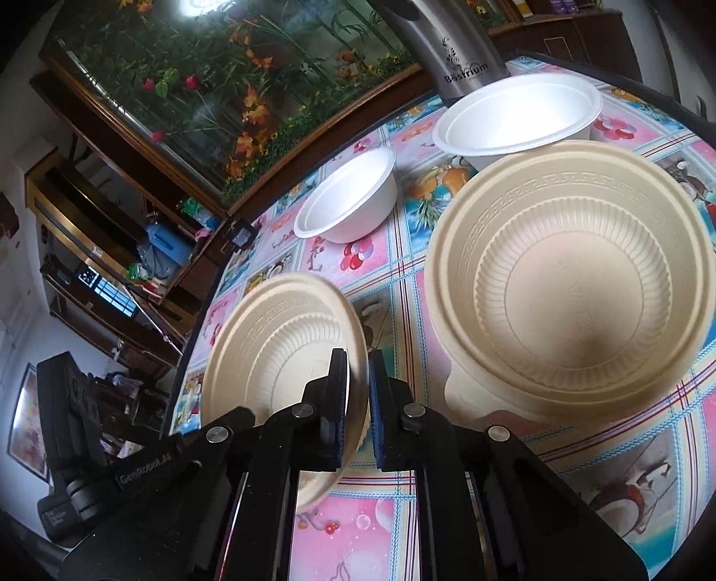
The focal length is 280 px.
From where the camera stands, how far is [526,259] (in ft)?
0.459

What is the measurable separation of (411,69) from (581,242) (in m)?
1.103

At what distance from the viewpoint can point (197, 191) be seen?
4.046 feet

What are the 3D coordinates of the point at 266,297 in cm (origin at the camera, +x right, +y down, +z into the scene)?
(-6.1, 0.3, 18.8)

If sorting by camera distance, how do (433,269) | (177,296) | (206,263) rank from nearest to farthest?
(433,269) < (206,263) < (177,296)

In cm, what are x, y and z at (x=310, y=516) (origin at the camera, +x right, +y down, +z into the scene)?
(-2.8, 14.3, 13.2)

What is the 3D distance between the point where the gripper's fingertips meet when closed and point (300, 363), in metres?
0.076

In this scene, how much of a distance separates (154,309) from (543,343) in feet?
8.013

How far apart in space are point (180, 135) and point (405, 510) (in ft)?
5.270

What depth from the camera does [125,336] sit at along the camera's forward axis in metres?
2.644

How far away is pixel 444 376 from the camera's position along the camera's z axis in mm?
140

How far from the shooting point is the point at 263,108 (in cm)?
97.4

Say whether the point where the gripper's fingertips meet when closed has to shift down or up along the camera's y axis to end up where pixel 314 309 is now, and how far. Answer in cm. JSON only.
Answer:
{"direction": "up", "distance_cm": 2.6}

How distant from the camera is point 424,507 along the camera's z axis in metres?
0.045

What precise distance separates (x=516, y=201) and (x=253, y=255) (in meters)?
0.459

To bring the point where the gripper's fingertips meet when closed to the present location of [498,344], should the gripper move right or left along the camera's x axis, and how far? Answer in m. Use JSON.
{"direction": "right", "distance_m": 0.070}

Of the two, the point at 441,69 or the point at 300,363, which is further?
the point at 441,69

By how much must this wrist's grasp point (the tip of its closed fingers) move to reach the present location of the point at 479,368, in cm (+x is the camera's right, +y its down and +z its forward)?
(4.5, -0.9, -3.8)

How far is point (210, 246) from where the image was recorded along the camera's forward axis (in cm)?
137.7

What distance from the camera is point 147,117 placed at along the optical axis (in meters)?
0.925

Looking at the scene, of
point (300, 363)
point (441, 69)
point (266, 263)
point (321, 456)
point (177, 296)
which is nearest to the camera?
point (321, 456)

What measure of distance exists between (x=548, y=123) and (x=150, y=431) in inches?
63.51

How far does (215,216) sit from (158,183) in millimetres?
471

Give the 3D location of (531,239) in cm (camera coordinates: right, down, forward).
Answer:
(10.8, -3.2, 14.1)

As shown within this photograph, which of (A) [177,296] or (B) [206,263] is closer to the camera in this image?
(B) [206,263]

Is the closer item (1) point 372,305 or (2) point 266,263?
(1) point 372,305

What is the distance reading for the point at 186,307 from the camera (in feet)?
6.246
